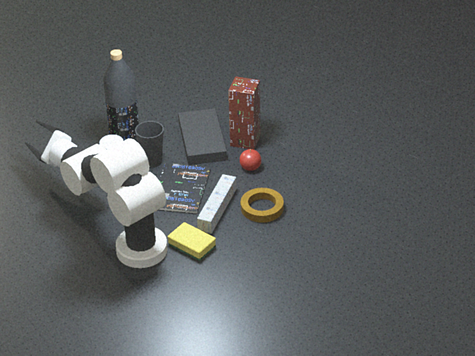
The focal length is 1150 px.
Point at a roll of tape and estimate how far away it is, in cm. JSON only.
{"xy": [262, 214], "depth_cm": 303.7}
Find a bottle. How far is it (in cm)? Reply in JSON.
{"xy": [120, 98], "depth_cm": 317.6}
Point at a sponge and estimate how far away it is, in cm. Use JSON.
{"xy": [191, 241], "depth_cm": 295.2}
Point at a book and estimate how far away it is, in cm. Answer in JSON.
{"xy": [183, 187], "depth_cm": 315.2}
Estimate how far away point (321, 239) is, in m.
2.99
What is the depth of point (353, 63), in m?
3.62
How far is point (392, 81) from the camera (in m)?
3.54
